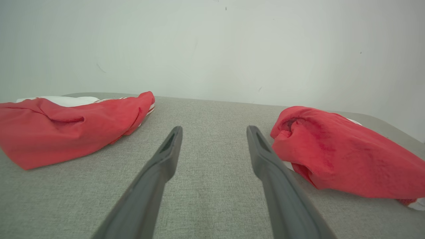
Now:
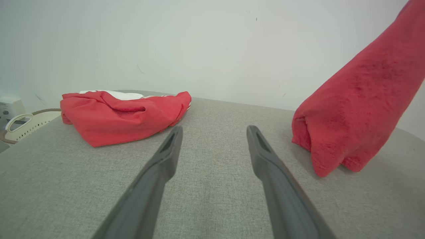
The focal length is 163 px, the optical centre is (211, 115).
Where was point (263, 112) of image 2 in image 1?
[236, 109]
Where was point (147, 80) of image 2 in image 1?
[110, 80]
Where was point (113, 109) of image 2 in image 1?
[51, 120]
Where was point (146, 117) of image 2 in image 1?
[86, 128]
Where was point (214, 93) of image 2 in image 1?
[187, 90]
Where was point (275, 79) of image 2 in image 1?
[250, 73]
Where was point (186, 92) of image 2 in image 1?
[149, 92]
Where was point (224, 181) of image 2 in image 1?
[187, 199]
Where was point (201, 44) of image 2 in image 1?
[168, 38]
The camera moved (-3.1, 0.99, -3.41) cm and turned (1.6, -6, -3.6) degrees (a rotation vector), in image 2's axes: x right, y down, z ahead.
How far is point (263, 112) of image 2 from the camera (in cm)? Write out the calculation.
Same point in image 1: (236, 109)
Lens distortion: small
Without the rotation = (236, 109) rotated by (-1.6, 6, 3.6) degrees = (254, 116)
Shift in x = 254 − 263 = -9 px, too small to triangulate
Depth by eye ≈ 41.9 cm
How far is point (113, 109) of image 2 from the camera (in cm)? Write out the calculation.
Same point in image 1: (51, 120)
Lens distortion: too large to triangulate
Depth by eye ≈ 27.0 cm
